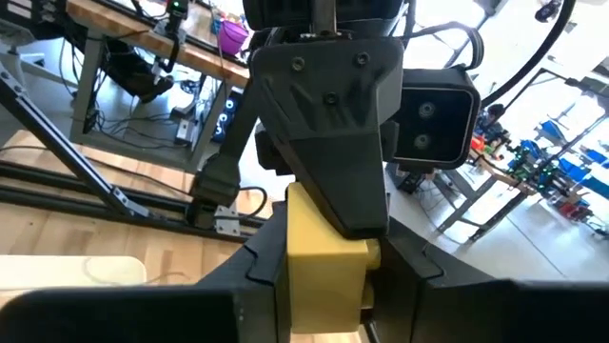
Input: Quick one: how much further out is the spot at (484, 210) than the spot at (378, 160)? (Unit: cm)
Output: 341.3 cm.
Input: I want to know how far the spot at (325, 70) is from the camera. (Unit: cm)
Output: 11.5 cm.
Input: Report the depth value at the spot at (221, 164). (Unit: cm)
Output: 55.6 cm.
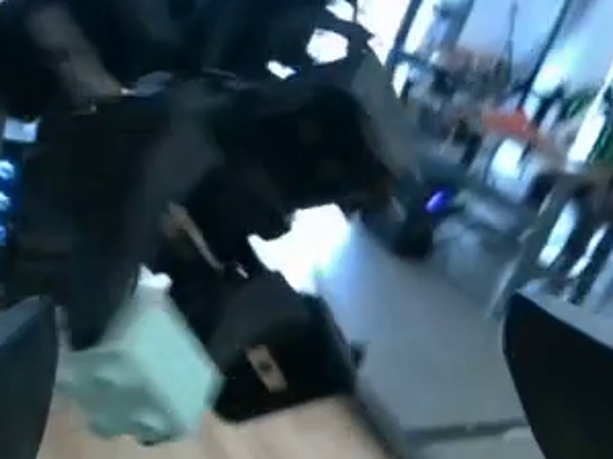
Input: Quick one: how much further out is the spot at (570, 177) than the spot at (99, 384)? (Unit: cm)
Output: 324.7 cm.
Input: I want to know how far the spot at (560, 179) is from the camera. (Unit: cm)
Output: 341.1 cm.
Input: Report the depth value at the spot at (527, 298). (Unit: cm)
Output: 10.7 cm.
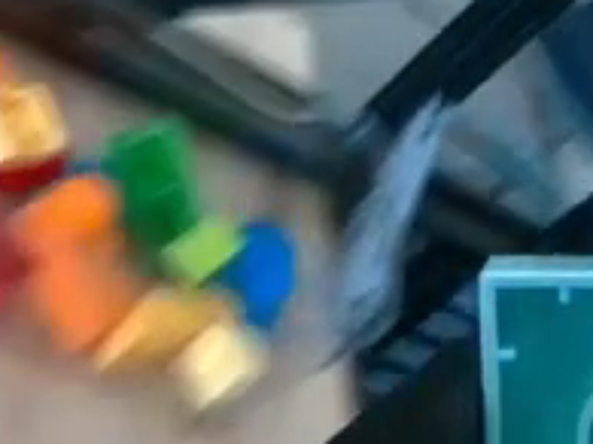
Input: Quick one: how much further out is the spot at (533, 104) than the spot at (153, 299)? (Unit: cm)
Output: 235.6 cm.
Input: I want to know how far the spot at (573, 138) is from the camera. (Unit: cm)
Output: 239.9 cm.
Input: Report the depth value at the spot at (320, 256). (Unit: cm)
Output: 65.5 cm.
